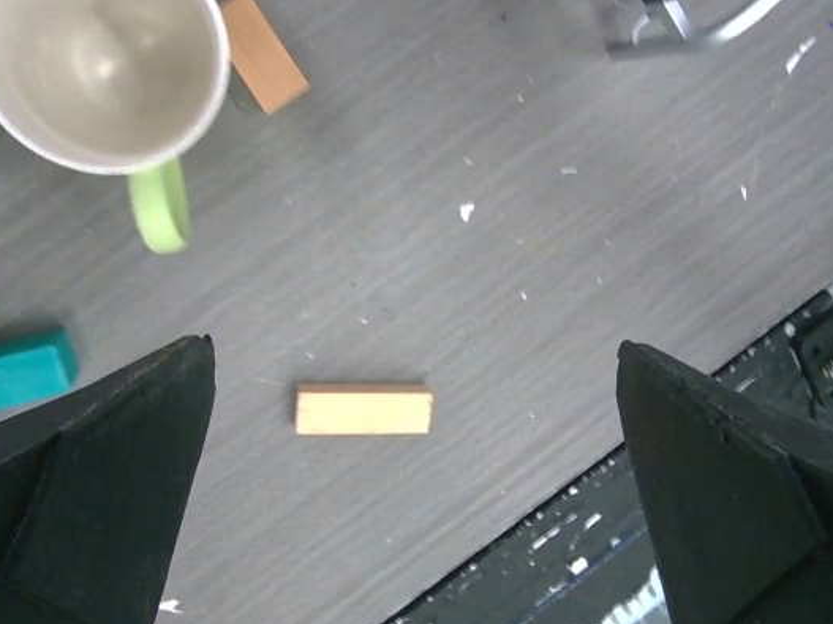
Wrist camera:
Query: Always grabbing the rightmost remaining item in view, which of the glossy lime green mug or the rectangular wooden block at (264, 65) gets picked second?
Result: the glossy lime green mug
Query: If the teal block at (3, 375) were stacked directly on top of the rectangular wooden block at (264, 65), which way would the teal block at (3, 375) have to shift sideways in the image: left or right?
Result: right
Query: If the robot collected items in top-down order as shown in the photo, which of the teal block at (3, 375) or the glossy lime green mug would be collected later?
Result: the teal block
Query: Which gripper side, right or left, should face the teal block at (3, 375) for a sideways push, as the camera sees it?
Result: left
